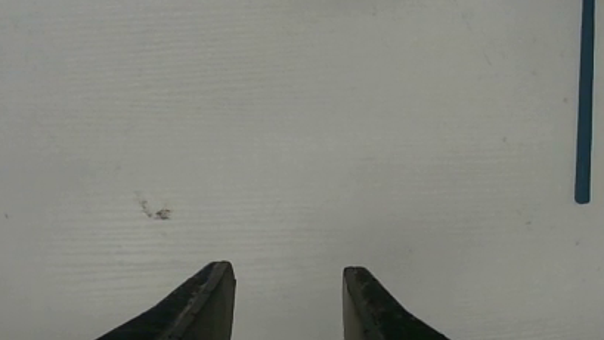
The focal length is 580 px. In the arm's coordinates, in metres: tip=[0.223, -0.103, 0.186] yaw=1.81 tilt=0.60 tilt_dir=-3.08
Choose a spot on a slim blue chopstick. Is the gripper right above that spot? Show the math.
Slim blue chopstick: at (587, 53)
Where the gripper would land: (263, 149)
Gap right in the image ≈ 0.176 m
Gap up in the image ≈ 0.051 m
Image right, in the arm's axes = (cos(yaw), sin(yaw)) = (cos(1.81), sin(1.81)) = (-0.237, 0.972)
Image up, in the arm's axes = (-sin(yaw), cos(yaw)) = (-0.972, -0.237)
Move = gap right × image right + gap up × image up = 0.176 × (-0.237, 0.972) + 0.051 × (-0.972, -0.237) = (-0.091, 0.159) m
New position = tip + move = (0.223, -0.103) + (-0.091, 0.159) = (0.132, 0.056) m
Length of the move = √((-0.091)² + 0.159²) = 0.183 m
Lined up (within 0.02 m)? 0.183 ≥ 0.02, so no
